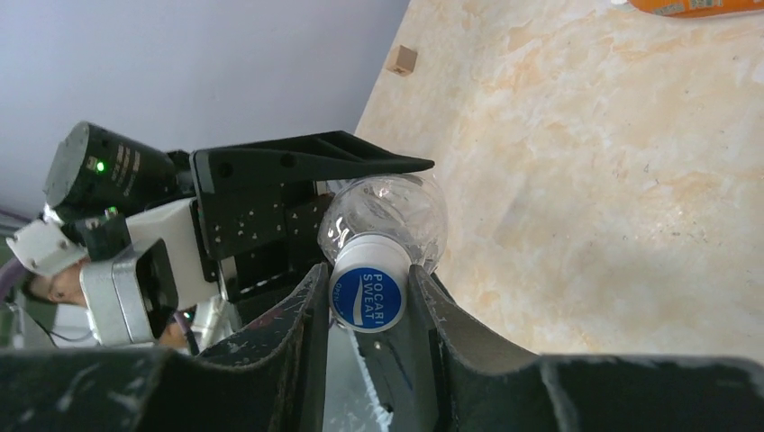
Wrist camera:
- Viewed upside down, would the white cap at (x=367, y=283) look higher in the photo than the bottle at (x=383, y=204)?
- yes
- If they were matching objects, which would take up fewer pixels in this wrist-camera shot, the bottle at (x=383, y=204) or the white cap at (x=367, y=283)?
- the bottle
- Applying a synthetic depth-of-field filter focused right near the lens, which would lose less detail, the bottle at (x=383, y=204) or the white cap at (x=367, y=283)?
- the white cap
